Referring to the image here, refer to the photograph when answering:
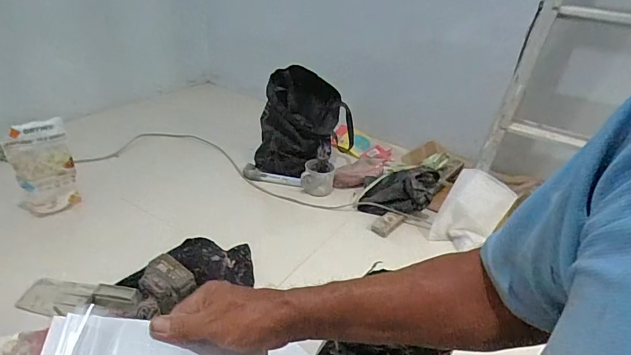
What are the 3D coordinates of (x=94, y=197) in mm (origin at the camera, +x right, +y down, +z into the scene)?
(-634, 58, 1175)

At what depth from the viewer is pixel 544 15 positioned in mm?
1049

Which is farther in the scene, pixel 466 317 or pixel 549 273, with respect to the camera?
pixel 466 317

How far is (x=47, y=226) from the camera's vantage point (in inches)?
45.20

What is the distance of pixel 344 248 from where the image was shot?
119.1cm

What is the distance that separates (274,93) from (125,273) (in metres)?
0.729

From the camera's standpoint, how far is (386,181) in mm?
1316

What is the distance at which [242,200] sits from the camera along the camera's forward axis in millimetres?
1295

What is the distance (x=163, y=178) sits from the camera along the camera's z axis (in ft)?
4.208

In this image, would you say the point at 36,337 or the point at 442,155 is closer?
the point at 36,337

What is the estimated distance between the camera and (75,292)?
92.7cm

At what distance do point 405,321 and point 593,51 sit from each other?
3.861 feet

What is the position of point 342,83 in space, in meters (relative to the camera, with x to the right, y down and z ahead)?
(0.087, -0.305, 1.323)

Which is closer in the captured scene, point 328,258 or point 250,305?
point 250,305

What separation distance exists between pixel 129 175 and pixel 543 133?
48.64 inches

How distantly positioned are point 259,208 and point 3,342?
0.697m

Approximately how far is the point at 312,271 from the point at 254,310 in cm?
76.3

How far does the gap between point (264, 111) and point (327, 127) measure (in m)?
0.229

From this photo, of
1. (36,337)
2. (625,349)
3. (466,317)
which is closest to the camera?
(625,349)

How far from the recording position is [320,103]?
4.610 feet

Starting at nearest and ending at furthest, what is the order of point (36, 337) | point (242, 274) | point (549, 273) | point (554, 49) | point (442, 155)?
point (549, 273), point (36, 337), point (242, 274), point (554, 49), point (442, 155)

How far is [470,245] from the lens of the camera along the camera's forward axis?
1.176 metres

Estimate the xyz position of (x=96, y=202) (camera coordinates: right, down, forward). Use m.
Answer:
(-0.631, 0.072, 1.175)
